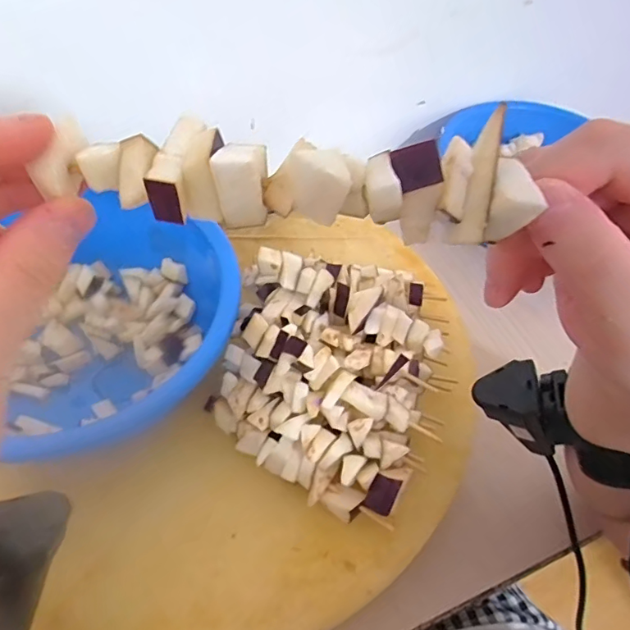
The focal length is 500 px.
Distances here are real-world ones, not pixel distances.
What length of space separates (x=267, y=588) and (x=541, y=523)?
22.1cm

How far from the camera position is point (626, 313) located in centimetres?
14.1

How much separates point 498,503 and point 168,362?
280 mm

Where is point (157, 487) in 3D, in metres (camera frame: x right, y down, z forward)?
(-0.102, 0.112, 0.326)

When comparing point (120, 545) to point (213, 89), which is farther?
point (213, 89)

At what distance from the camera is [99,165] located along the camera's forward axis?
133 millimetres

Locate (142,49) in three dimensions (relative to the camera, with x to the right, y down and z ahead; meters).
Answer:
(-0.277, -0.426, 0.803)

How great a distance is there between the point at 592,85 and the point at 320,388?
1.165 m

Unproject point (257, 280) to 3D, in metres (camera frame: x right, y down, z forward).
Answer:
(-0.043, -0.025, 0.373)

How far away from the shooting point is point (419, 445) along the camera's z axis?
13.62 inches

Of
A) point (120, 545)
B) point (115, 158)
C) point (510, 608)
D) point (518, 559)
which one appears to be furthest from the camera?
point (510, 608)

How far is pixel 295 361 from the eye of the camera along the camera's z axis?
31.5cm

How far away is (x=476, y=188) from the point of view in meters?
0.141

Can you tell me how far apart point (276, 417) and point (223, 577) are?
99mm

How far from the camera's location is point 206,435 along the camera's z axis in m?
0.343

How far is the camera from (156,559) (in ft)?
0.995

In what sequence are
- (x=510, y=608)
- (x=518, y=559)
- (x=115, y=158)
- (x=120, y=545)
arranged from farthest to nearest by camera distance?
(x=510, y=608) → (x=518, y=559) → (x=120, y=545) → (x=115, y=158)

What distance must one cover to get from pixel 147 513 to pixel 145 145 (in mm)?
257

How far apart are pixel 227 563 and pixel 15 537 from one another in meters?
0.125

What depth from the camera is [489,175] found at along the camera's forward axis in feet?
0.460

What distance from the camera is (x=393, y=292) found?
35.8cm

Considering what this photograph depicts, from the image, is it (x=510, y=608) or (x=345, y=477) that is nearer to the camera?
(x=345, y=477)

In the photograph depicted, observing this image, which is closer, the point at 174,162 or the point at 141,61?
the point at 174,162
